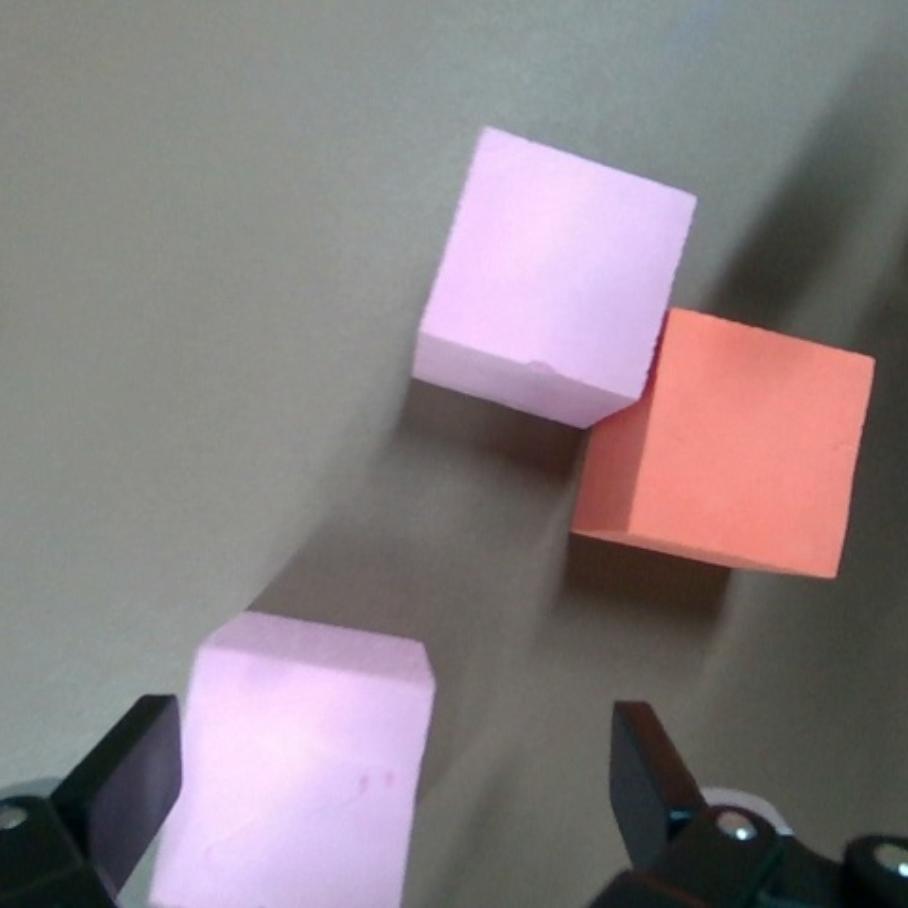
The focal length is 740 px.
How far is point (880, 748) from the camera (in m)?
0.253
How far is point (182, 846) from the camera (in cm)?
17.6
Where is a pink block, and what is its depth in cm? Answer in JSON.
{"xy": [553, 288], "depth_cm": 19.4}
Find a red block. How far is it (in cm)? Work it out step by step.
Location: (729, 464)
Edges: (610, 417), (854, 470)
Size in pixels = sqrt((854 - 610)^2 + (470 - 417)^2) = 250 px
True size ≈ 6.7 cm
Depth = focal length * true size / size in pixels = 740 * 6.7 / 250 = 19.8 cm
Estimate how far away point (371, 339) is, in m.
0.251
